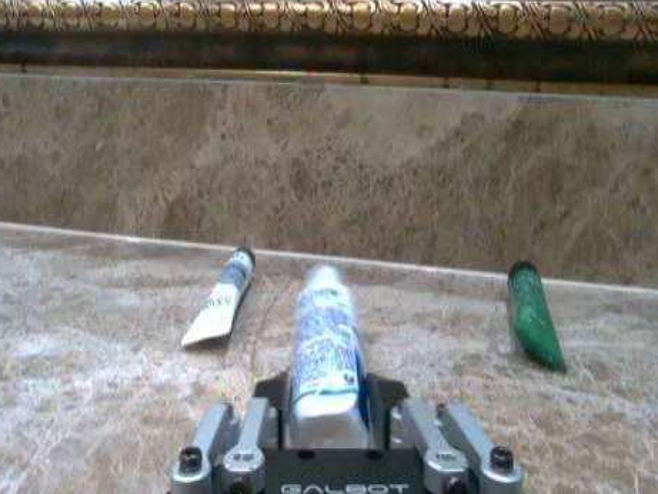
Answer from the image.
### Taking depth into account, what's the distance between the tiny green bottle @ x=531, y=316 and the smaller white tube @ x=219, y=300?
The tiny green bottle @ x=531, y=316 and the smaller white tube @ x=219, y=300 sit about 21 cm from each other.

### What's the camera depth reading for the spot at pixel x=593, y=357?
In this image, the depth of the spot at pixel x=593, y=357 is roughly 32 cm.

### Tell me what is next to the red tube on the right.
The tube on the right is green, not red.

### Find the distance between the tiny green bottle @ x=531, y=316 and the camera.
From the viewpoint of this photo, the tiny green bottle @ x=531, y=316 is 32 cm away.

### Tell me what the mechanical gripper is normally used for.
It is used to grasp and hold objects.

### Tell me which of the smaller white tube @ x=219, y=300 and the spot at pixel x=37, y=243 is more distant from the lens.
Of the smaller white tube @ x=219, y=300 and the spot at pixel x=37, y=243, the more distant from the viewpoint is the spot at pixel x=37, y=243.

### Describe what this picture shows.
A robotic gripper holds a blue and white container above a brown marbled surface, with two tubes lying farther back on either side.

